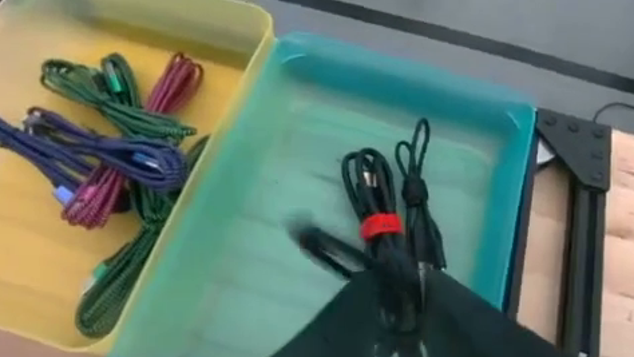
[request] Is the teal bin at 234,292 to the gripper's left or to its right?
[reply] left
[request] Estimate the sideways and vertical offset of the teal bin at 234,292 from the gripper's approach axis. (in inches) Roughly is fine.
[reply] 4 to the left / 4 down
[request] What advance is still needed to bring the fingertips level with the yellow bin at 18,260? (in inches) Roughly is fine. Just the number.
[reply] 7
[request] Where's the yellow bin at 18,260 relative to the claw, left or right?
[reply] left
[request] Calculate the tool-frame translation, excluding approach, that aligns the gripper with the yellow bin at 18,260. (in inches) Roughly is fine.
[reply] 10 to the left / 3 down
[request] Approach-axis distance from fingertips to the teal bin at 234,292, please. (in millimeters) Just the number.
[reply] 161
